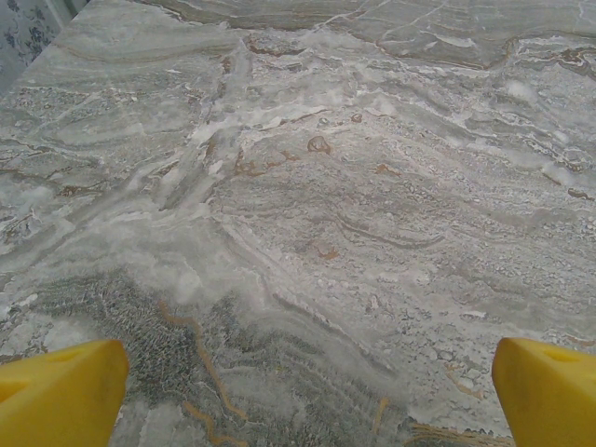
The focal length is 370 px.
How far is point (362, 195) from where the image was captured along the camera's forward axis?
0.192m

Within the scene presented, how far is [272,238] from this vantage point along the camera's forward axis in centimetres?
17.8

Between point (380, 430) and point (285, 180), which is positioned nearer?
point (380, 430)

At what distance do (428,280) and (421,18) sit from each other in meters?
0.248

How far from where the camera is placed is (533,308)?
151 millimetres

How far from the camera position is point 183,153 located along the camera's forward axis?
0.218 metres

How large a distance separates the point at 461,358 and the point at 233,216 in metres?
0.121

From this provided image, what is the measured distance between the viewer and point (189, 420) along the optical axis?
0.132 meters

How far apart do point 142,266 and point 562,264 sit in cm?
19.3

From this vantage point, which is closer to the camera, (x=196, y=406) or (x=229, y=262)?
(x=196, y=406)

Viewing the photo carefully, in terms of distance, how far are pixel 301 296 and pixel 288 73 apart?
6.90 inches

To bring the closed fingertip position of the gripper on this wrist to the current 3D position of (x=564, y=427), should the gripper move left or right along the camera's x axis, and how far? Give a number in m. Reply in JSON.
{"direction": "right", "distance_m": 0.049}

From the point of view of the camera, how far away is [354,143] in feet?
0.707

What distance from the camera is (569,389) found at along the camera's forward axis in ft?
0.221

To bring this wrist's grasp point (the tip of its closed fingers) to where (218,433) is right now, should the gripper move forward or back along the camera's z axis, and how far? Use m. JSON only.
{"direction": "forward", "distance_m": 0.037}

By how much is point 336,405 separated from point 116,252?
0.407 feet

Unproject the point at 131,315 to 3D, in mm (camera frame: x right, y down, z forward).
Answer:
(-74, 40, 158)

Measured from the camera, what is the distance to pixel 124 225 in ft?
0.615

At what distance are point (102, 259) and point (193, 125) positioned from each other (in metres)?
0.102

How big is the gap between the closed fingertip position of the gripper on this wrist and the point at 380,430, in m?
0.057

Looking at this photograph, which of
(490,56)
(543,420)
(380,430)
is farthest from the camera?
(490,56)

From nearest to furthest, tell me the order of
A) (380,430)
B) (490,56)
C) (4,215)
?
1. (380,430)
2. (4,215)
3. (490,56)

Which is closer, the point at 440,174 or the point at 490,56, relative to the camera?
the point at 440,174

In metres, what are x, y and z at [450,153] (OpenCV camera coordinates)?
(0.084, -0.040, 0.207)

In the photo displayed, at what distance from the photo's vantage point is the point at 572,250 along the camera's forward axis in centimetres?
16.6

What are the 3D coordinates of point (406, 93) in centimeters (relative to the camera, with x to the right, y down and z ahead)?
(6.9, -8.7, 24.2)

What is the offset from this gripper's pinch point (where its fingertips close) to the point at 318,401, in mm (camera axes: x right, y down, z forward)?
(4, 31, 41)
